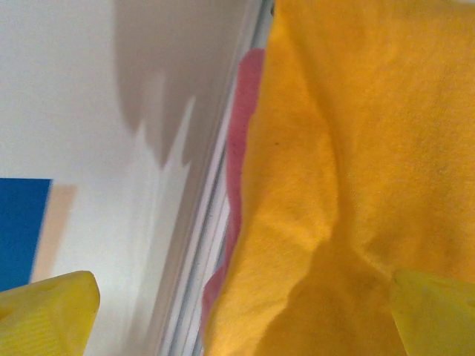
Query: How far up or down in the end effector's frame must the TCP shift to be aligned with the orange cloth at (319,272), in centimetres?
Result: 2.4 down
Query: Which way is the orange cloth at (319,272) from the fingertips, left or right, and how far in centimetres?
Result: 3.5 to the right
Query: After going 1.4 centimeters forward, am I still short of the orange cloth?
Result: Yes.
